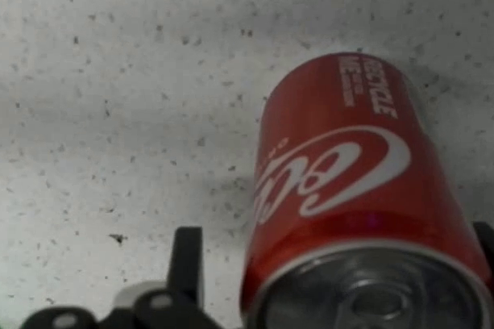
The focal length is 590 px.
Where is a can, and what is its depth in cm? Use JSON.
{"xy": [367, 305], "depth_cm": 12.7}
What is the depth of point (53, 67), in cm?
21.2
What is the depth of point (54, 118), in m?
0.224
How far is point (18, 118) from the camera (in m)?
0.226
